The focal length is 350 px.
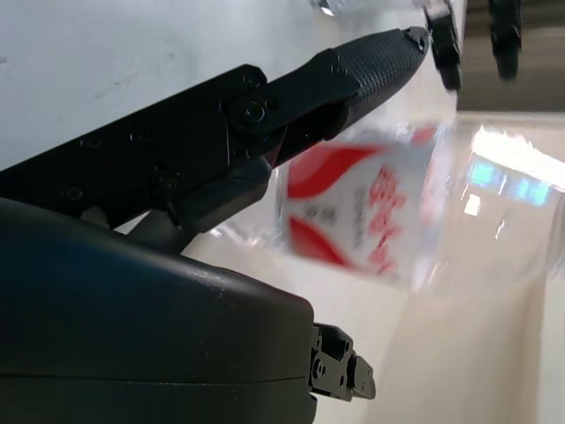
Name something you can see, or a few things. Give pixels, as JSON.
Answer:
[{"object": "label", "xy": [370, 220]}]

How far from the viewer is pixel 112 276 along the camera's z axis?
0.173ft

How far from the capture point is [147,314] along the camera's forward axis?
56 mm

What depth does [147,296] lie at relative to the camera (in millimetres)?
56

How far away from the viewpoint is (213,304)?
65 mm

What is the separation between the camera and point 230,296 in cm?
6.8

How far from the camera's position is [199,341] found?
0.063 m

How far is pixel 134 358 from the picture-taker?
5.5cm
